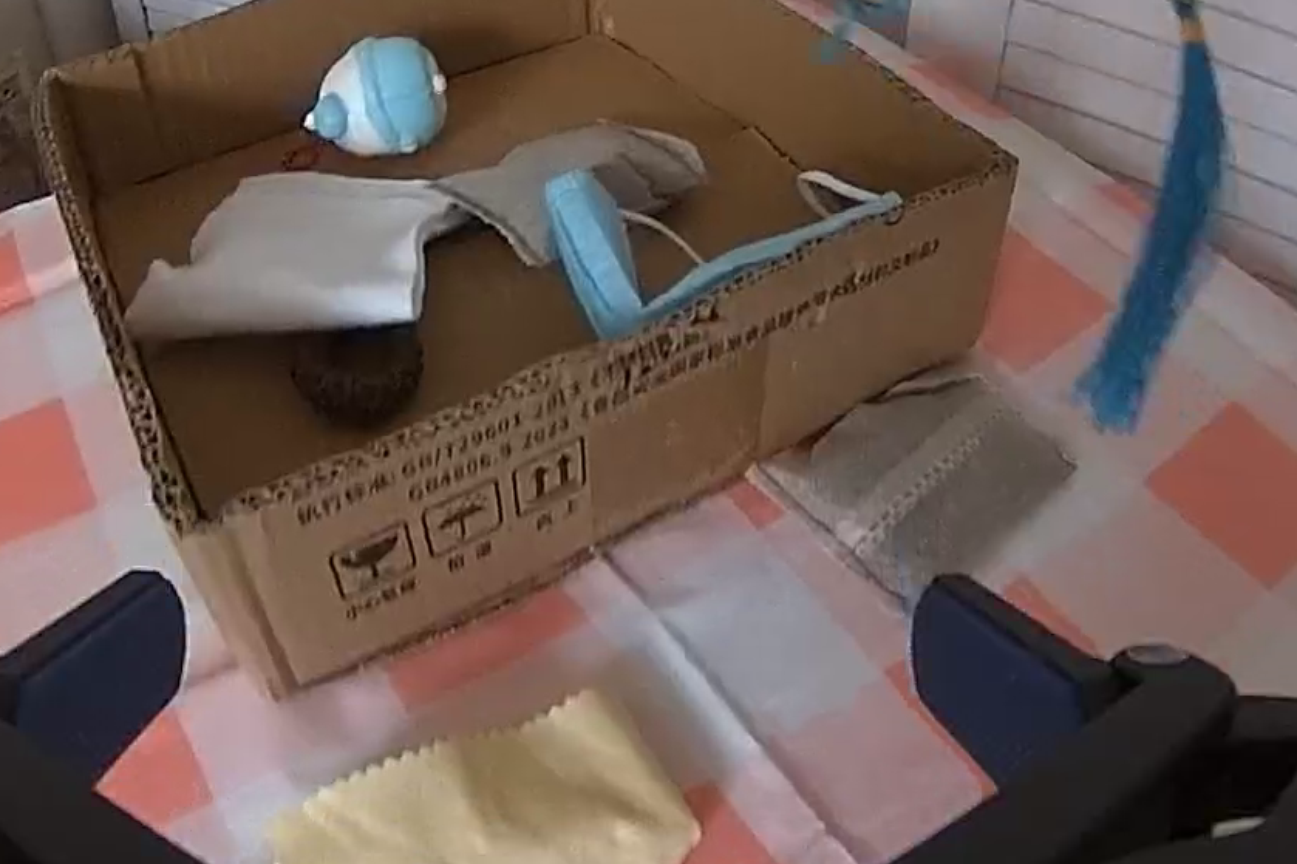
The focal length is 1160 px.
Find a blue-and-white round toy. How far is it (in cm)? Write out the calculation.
Position in the image: (385, 93)
Endpoints: (358, 155), (412, 38)
Apparent span = √((412 - 358)² + (155 - 38)²) = 129 px
Actual span ≈ 4.7 cm
Distance = focal length × actual span / apparent span = 1160 × 4.7 / 129 = 42.3 cm
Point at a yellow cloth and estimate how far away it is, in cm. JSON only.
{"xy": [557, 804], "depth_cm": 24.0}
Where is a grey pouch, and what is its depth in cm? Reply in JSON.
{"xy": [926, 476], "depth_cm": 30.4}
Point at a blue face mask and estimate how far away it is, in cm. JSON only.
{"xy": [591, 246], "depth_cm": 32.1}
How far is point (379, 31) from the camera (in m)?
0.45
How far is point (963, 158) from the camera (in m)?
0.33
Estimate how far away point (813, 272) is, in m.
0.28
